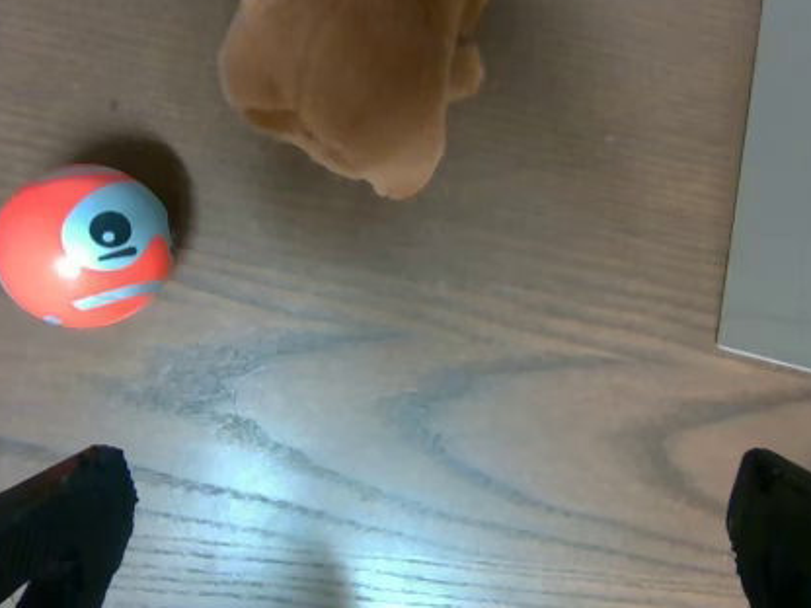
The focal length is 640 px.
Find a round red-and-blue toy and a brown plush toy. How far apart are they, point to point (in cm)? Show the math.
Round red-and-blue toy: pixel (80, 244), depth ≈ 20.7 cm
Brown plush toy: pixel (349, 59), depth ≈ 20.0 cm
Gap in the image plane ≈ 10.7 cm
Depth gap = 20.7 − 20.0 = 0.7 cm
Distance = √(gap in the image plane² + depth gap²) = √(10.7² + 0.7²) = 10.7 cm
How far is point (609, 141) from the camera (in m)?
0.29
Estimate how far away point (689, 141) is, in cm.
29.5
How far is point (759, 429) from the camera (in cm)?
30.3
